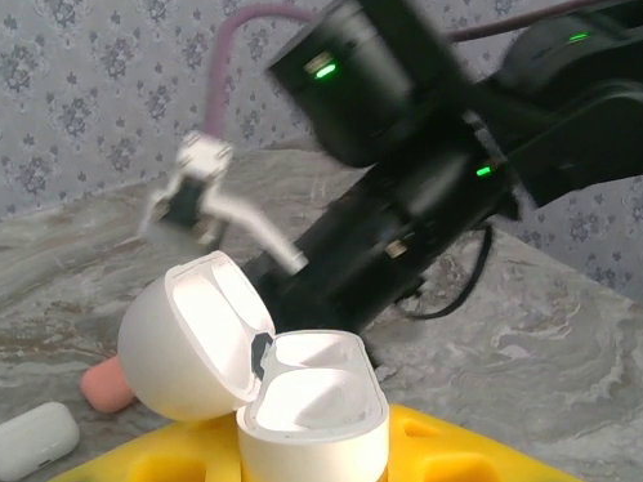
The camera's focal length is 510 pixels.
What is the depth value of the tabletop at (559,321), in mm?
=> Estimated at 609 mm.
depth from camera for the open charging case at (316,418)
[mm]
=> Approximately 68 mm.
Please verify whether the lens is less than 30 mm from the spot at (360,469).
=> No.
Say the depth of the spot at (487,312). [mm]
=> The spot at (487,312) sits about 598 mm away.
From the camera, how far is the spot at (552,389), in mm?
=> It's about 515 mm away.
Say the depth of the spot at (382,244). [mm]
=> Its depth is about 223 mm.
How far into the scene is the spot at (59,175), counting from the camera, in mm?
=> 621 mm, roughly.
Looking at this photo, what's the depth of the spot at (437,465), in mm?
=> Its depth is about 70 mm.
